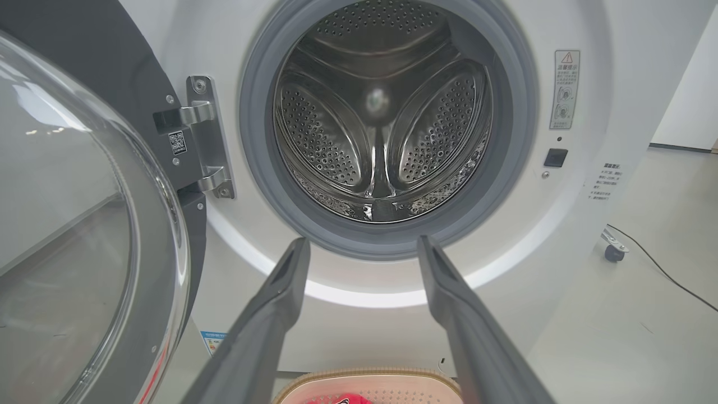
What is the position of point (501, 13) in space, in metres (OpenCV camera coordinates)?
(0.136, -0.193, 0.253)

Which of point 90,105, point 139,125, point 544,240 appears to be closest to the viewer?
point 90,105

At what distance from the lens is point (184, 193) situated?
30.0cm

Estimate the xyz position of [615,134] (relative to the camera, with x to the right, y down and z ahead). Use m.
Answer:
(0.294, -0.092, 0.302)

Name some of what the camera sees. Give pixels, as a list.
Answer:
- drum (381, 123)

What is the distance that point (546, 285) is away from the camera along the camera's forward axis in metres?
0.405

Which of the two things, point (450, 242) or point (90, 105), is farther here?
point (450, 242)

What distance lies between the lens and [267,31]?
261mm

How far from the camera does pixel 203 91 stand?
0.291m

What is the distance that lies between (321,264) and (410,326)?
0.695ft

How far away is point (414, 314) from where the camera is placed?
0.471m

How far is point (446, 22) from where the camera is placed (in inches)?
12.23

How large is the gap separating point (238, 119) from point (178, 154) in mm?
76

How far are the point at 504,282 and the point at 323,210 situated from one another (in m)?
0.290

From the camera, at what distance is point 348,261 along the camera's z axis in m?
0.405

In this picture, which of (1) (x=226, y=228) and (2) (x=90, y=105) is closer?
(2) (x=90, y=105)

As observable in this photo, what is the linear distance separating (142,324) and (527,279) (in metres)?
0.465

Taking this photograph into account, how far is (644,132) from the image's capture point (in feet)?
0.964
